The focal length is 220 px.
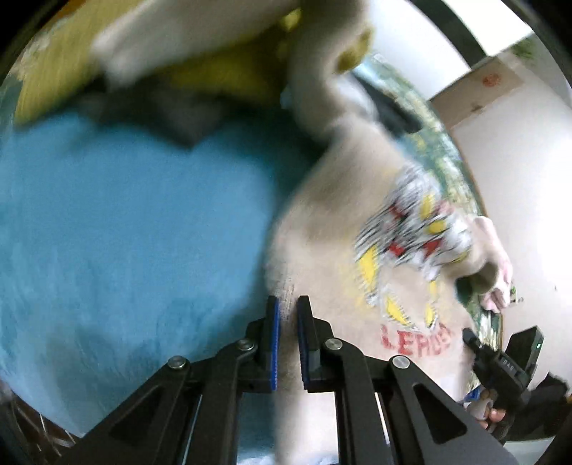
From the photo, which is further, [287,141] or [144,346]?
[287,141]

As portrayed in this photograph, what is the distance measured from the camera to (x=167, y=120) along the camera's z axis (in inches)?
7.02

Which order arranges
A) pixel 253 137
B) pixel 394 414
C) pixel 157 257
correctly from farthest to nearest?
pixel 253 137, pixel 157 257, pixel 394 414

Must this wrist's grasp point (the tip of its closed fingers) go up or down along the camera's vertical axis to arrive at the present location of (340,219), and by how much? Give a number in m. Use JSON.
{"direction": "up", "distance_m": 0.057}

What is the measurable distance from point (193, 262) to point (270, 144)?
0.161 meters

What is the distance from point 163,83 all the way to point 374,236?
0.270 meters

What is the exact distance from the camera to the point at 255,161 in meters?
0.221

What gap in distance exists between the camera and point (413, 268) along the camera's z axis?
0.220 metres

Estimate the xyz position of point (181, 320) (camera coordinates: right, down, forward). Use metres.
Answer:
(-0.077, 0.055, 0.144)

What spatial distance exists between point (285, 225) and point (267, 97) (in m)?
0.152

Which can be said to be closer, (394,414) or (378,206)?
(394,414)

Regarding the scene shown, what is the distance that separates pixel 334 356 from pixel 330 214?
12.6cm

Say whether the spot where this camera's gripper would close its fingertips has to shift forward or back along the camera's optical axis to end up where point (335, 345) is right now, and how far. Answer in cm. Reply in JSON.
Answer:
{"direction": "back", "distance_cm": 5.1}

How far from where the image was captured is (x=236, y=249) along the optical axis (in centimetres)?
18.4

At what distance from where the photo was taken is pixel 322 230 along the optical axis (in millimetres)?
182

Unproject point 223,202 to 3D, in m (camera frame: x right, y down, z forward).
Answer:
(-0.056, -0.040, 0.193)

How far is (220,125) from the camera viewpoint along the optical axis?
211 mm

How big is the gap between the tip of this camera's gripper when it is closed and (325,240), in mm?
75

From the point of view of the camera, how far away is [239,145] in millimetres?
217

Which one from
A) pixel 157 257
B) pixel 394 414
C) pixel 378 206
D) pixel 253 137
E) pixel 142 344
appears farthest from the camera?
pixel 253 137

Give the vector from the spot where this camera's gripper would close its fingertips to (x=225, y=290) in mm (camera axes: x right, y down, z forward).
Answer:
(-47, 0, 39)

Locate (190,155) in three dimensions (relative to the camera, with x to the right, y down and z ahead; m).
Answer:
(-0.093, -0.089, 0.189)

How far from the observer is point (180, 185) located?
17.7 centimetres

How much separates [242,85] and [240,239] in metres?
0.161

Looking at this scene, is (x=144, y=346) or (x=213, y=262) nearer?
(x=144, y=346)

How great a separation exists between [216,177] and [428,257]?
24.7cm

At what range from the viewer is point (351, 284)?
187 mm
